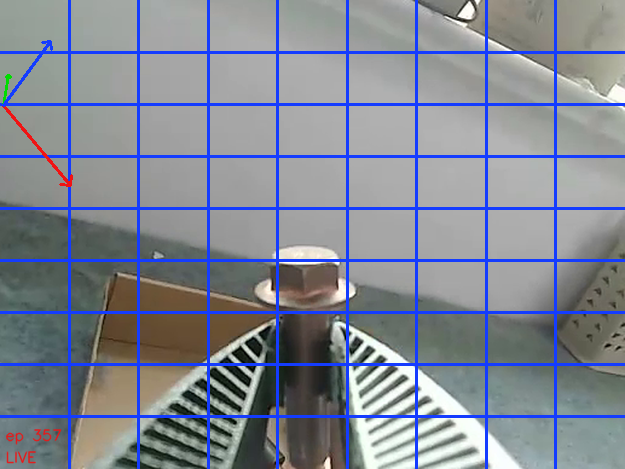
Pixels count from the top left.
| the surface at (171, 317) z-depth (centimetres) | 36 |
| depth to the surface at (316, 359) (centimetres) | 12 |
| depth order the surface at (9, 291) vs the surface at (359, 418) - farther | surface at (9, 291) |
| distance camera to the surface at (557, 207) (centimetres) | 58 |
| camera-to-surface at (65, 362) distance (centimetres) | 34 |
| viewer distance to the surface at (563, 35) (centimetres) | 51 |
